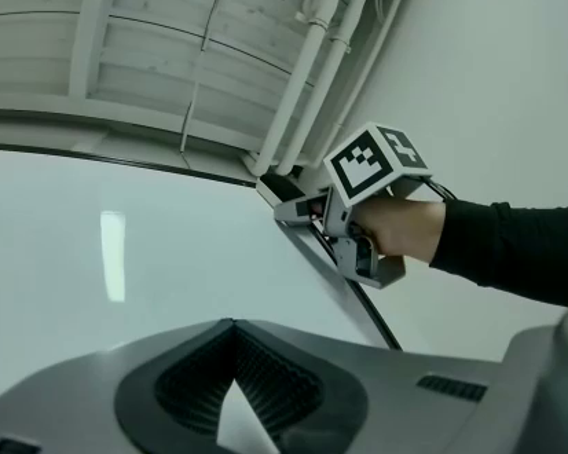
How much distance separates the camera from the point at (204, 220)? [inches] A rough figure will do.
10 inches.
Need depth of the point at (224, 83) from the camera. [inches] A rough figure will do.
47 inches.
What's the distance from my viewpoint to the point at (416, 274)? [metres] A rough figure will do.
1.00 metres.
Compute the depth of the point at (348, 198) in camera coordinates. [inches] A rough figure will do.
8 inches.
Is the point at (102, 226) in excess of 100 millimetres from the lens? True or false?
True.
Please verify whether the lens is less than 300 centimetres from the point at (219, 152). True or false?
True.
